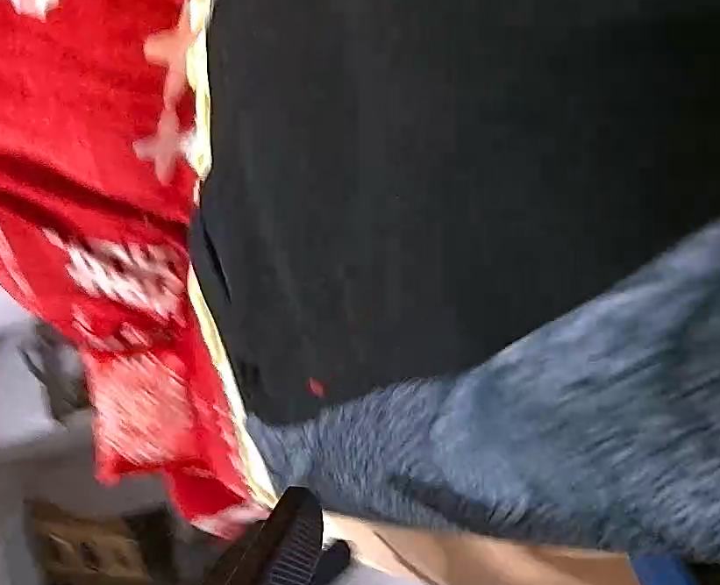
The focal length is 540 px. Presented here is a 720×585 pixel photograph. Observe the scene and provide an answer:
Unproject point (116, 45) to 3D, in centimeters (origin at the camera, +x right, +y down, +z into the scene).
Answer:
(-27.4, -26.8, 49.8)

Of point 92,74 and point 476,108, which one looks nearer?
point 476,108

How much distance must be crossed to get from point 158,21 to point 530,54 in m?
0.504

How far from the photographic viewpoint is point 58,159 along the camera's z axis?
70.0cm

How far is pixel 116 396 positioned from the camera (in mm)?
1370

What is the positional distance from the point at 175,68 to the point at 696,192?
0.595 metres

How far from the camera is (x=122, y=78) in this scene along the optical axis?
54.9 centimetres

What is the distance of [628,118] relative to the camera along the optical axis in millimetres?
90

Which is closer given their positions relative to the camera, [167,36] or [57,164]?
[167,36]

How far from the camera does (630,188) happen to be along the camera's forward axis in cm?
9.2

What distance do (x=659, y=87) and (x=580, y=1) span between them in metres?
0.026

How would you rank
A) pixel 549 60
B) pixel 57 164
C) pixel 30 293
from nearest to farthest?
pixel 549 60
pixel 57 164
pixel 30 293

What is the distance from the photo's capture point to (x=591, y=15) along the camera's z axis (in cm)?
9.1

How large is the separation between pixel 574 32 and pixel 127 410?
1489 mm

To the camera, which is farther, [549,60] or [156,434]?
[156,434]

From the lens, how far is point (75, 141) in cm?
65.4

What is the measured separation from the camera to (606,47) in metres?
0.090

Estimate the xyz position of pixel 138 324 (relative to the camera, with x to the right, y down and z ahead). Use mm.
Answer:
(-587, 67, 1333)

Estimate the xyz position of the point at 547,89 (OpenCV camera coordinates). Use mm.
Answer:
(37, -44, 103)

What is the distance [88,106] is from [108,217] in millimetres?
330

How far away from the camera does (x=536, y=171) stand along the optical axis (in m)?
0.109

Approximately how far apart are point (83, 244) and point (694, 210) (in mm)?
1077

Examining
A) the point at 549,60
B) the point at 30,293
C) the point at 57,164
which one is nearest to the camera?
the point at 549,60
